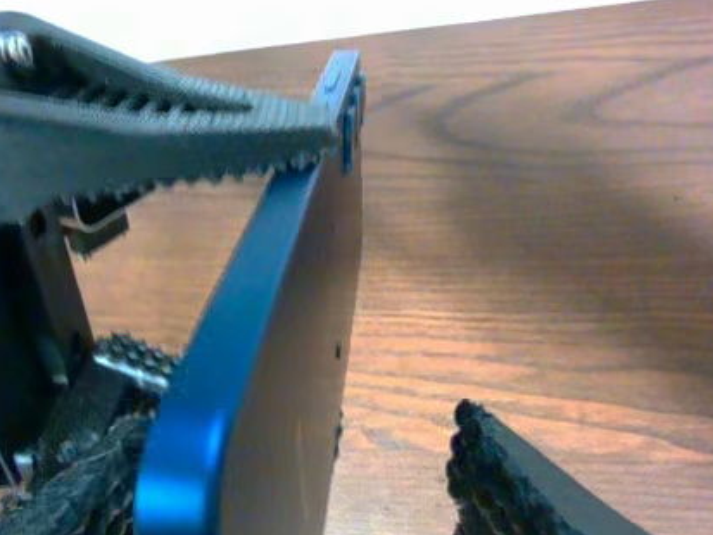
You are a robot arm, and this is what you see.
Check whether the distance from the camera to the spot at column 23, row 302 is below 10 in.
yep
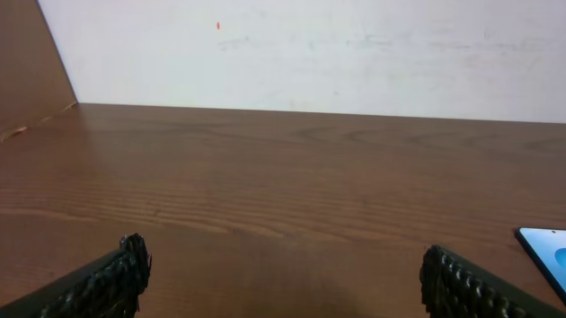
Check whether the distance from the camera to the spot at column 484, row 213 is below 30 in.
yep
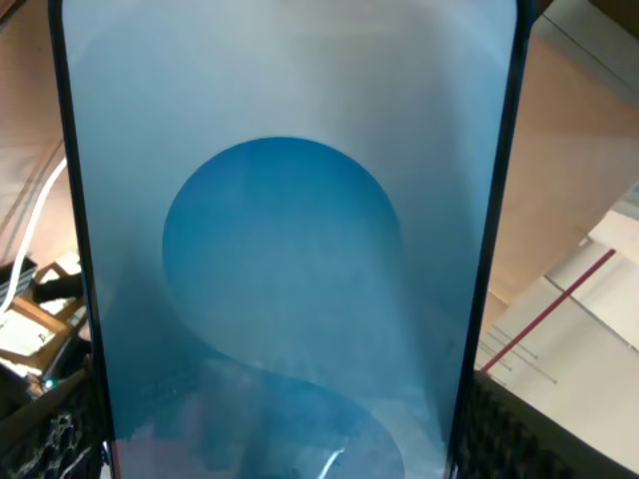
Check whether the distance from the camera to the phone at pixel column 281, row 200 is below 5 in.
yep
